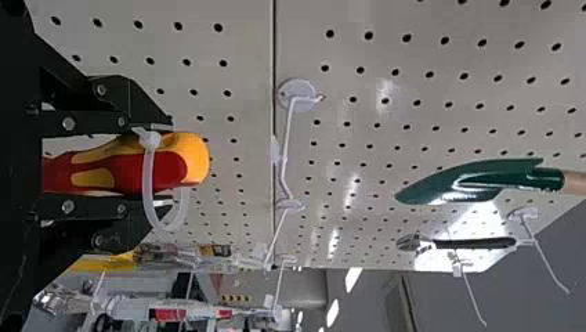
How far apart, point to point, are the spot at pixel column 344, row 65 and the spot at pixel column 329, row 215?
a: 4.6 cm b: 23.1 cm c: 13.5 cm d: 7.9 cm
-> b: 23.1 cm
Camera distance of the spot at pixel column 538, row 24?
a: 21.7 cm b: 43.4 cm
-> a: 21.7 cm
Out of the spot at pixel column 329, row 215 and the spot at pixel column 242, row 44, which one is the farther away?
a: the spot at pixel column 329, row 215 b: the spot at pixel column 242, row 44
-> a: the spot at pixel column 329, row 215
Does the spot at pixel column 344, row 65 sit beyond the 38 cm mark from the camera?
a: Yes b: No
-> b: No
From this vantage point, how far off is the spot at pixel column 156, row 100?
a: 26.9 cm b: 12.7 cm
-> a: 26.9 cm
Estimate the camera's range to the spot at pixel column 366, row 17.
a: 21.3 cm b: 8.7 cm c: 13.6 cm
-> a: 21.3 cm
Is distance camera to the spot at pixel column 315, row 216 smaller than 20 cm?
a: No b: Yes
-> a: No
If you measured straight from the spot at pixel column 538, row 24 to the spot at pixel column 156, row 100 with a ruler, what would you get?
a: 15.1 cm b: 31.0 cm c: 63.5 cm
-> b: 31.0 cm
